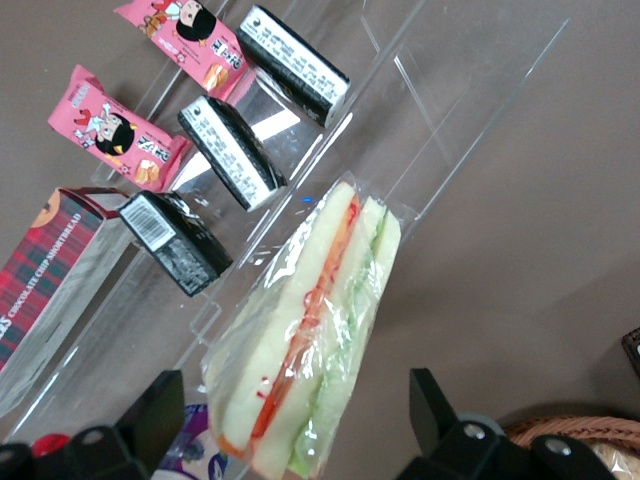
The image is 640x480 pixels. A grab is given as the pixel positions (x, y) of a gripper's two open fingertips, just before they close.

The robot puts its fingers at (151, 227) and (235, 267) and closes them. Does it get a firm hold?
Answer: No

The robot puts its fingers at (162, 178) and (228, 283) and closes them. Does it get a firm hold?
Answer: Yes

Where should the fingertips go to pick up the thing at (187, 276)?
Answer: [[185, 178], [185, 300]]

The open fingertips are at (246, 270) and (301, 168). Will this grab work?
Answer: No

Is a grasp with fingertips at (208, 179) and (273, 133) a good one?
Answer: Yes

